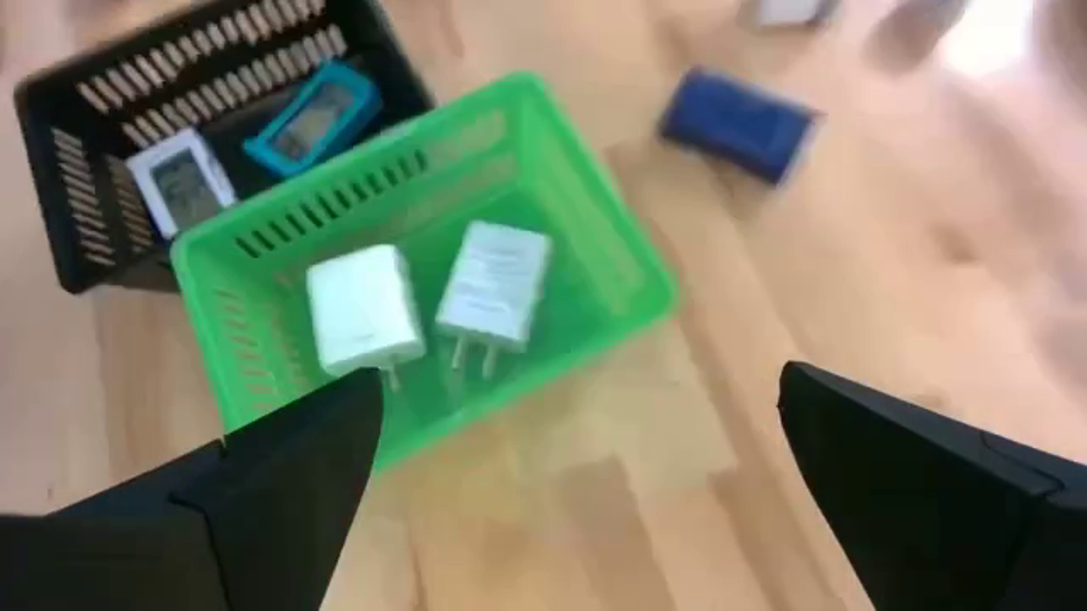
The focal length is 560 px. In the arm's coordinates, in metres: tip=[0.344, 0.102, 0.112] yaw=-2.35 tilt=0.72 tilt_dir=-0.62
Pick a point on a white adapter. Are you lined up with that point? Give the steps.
White adapter: at (367, 333)
Where the gripper would land if lowered vertically: (607, 452)
Gap right in the image: about -0.088 m
Gap up in the image: about 0.041 m
Image right, in the arm's axes = (cos(yaw), sin(yaw)) = (cos(-2.35), sin(-2.35)) = (-0.703, -0.711)
Image up, in the arm's axes = (-sin(yaw), cos(yaw)) = (0.711, -0.703)
Move = gap right * image right + gap up * image up = -0.088 * (-0.703, -0.711) + 0.041 * (0.711, -0.703) = (0.091, 0.034) m
Target = tip + move = (0.344, 0.102) + (0.091, 0.034) = (0.435, 0.136) m
Length of the move = sqrt(0.091^2 + 0.034^2) = 0.097 m
Lined up (within 0.02 m)? 0.097 >= 0.02, so no
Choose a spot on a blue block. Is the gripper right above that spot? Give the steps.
Blue block: at (726, 119)
Where the gripper would land if lowered vertically: (607, 452)
Gap right in the image: about 0.059 m
Gap up in the image: about 0.142 m
Image right, in the arm's axes = (cos(yaw), sin(yaw)) = (cos(-2.35), sin(-2.35)) = (-0.703, -0.711)
Image up, in the arm's axes = (-sin(yaw), cos(yaw)) = (0.711, -0.703)
Move = gap right * image right + gap up * image up = 0.059 * (-0.703, -0.711) + 0.142 * (0.711, -0.703) = (0.059, -0.142) m
Target = tip + move = (0.344, 0.102) + (0.059, -0.142) = (0.403, -0.040) m
Length of the move = sqrt(0.059^2 + (-0.142)^2) = 0.154 m
Lined up (within 0.02 m)? 0.154 >= 0.02, so no
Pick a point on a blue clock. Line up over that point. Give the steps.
Blue clock: at (333, 109)
Where the gripper would land if lowered vertically: (607, 452)
Gap right in the image: about -0.125 m
Gap up in the image: about 0.159 m
Image right, in the arm's axes = (cos(yaw), sin(yaw)) = (cos(-2.35), sin(-2.35)) = (-0.703, -0.711)
Image up, in the arm's axes = (-sin(yaw), cos(yaw)) = (0.711, -0.703)
Move = gap right * image right + gap up * image up = -0.125 * (-0.703, -0.711) + 0.159 * (0.711, -0.703) = (0.201, -0.023) m
Target = tip + move = (0.344, 0.102) + (0.201, -0.023) = (0.545, 0.079) m
Length of the move = sqrt(0.201^2 + (-0.023)^2) = 0.202 m
Lined up to begin with (within 0.02 m)? 0.202 >= 0.02, so no
